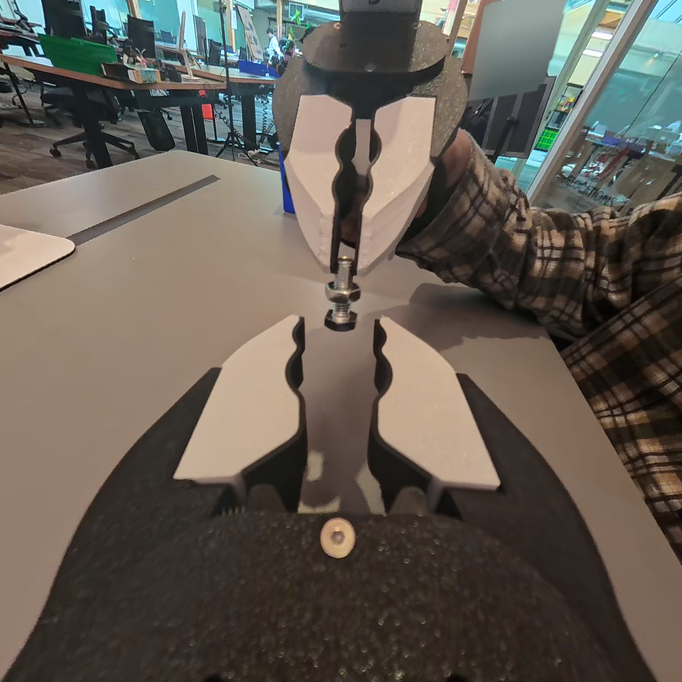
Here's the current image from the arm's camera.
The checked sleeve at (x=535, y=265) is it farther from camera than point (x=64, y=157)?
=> no
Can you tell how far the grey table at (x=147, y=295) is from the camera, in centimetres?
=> Depth: 29.3 cm.
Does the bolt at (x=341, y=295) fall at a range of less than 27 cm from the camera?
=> yes
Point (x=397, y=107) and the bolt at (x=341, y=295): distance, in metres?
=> roughly 0.093 m
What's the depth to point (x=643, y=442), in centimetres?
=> The camera is 25.9 cm from point (x=643, y=442).
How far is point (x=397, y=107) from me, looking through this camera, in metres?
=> Point (x=397, y=107) sits about 0.131 m away.
